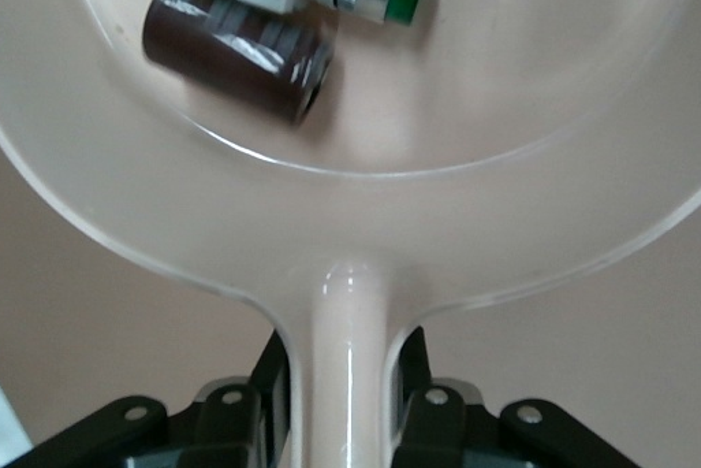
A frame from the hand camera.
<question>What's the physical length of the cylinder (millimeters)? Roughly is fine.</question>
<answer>60 millimetres</answer>
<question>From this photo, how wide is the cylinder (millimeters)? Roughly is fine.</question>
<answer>31 millimetres</answer>
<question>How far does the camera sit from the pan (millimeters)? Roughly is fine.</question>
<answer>181 millimetres</answer>
